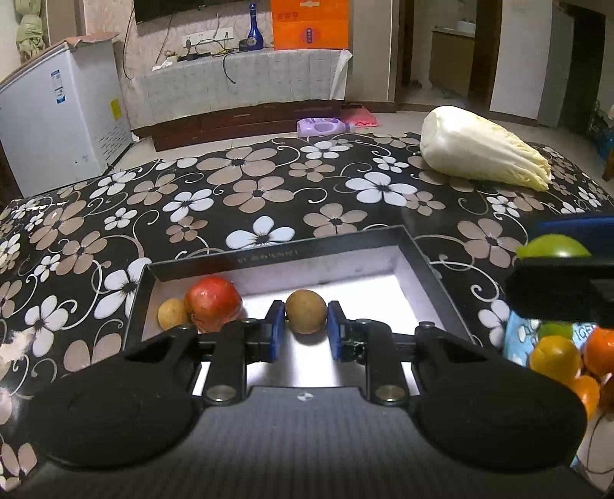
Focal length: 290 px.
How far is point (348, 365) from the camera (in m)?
0.153
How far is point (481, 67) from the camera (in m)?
1.858
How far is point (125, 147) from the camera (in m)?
1.600
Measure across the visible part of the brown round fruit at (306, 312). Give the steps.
True span ≈ 2.5 cm
Opposite edges: (306, 289), (306, 334)
Span in the image = 334 − 289 = 45 px
